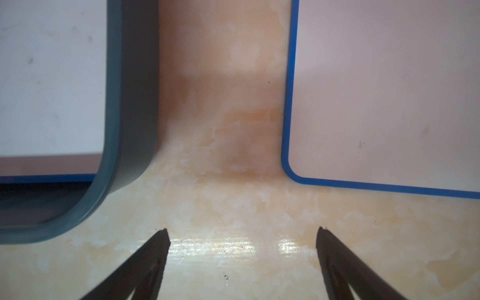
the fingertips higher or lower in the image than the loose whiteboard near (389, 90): Lower.
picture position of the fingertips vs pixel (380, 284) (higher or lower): Higher.
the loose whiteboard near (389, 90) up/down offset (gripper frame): Up 6.3 centimeters.
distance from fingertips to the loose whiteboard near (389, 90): 17.4 centimeters.
